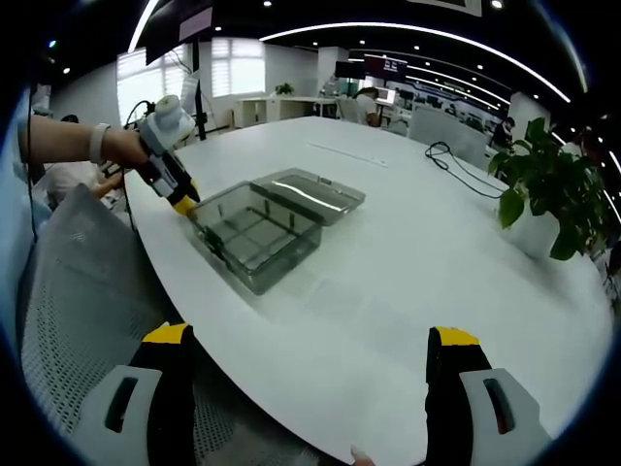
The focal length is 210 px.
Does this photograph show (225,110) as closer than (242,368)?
No

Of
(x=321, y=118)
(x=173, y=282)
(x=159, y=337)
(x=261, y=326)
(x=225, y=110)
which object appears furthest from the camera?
(x=225, y=110)

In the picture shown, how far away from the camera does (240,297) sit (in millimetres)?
208

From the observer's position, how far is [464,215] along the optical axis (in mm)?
367

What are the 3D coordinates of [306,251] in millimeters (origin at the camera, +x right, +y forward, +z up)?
(-6, 247, -18)

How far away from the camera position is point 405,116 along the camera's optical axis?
2182 millimetres

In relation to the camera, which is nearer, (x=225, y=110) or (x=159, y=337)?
(x=159, y=337)

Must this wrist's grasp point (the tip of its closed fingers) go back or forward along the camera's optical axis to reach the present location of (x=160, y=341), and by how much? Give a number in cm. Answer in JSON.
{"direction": "back", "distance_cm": 5.4}

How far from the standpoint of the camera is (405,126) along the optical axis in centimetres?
206.7

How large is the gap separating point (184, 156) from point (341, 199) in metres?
0.595

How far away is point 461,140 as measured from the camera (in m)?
0.795

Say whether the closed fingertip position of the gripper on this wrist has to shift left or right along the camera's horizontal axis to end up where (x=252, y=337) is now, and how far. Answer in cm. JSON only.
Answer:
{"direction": "left", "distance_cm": 6.0}

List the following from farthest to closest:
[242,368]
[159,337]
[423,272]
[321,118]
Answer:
[321,118] > [423,272] > [242,368] > [159,337]

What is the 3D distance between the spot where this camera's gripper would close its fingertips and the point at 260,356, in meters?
0.078

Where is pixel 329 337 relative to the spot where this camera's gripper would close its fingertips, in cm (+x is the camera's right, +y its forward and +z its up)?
(1.3, 5.4, -3.4)

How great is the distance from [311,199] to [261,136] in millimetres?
579

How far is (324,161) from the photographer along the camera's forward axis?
0.516 m

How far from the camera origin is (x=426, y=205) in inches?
14.93

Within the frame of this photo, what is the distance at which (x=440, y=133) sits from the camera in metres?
0.848

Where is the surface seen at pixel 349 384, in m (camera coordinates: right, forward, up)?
(0.034, 0.143, -0.129)

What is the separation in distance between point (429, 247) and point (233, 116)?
526.5 centimetres

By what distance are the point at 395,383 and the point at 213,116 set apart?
5.249 m

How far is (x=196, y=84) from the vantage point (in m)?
0.617

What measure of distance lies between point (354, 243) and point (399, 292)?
0.312 feet

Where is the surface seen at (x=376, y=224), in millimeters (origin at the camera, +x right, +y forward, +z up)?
(105, 317, 20)

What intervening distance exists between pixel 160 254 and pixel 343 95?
3.974 metres

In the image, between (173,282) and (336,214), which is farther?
(336,214)
